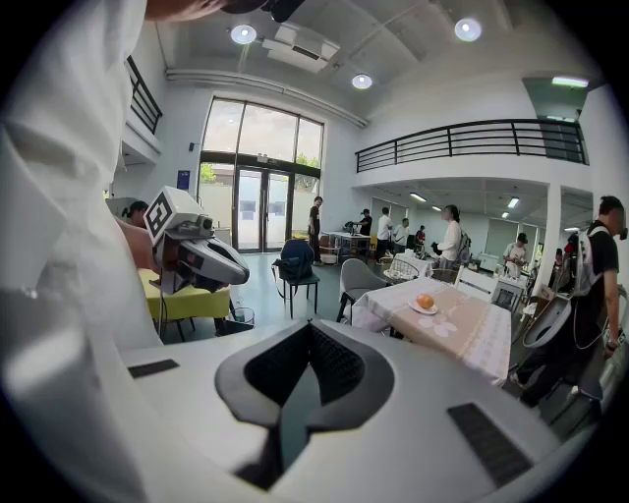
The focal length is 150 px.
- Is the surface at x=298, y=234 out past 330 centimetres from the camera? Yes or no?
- Yes.
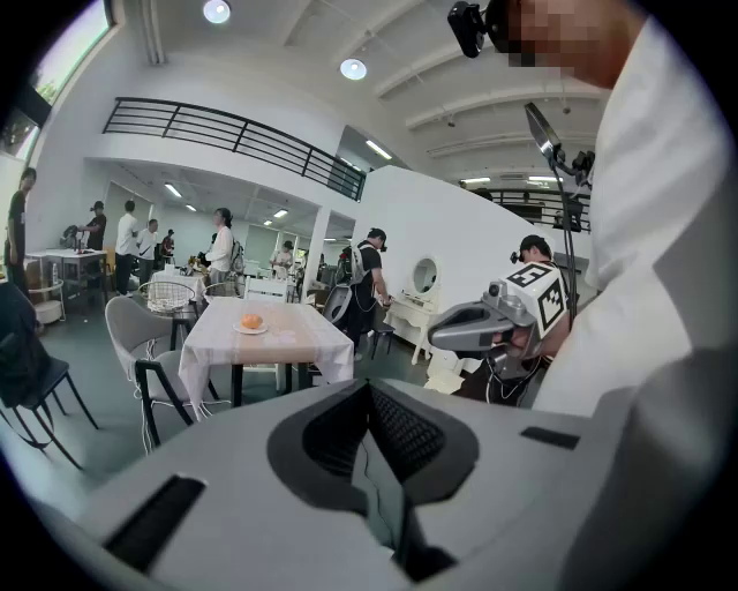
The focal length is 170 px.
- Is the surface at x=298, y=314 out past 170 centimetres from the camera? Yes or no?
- No.
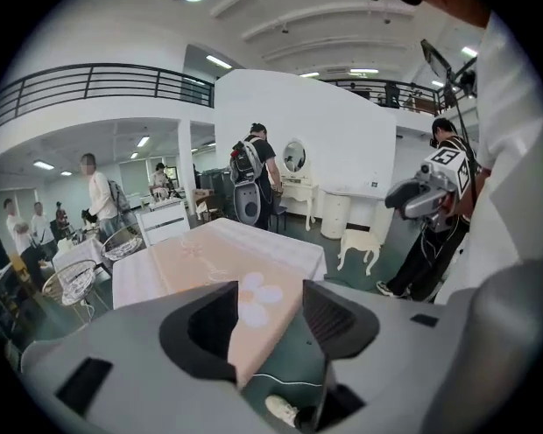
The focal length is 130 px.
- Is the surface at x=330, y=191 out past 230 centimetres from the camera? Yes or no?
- No.
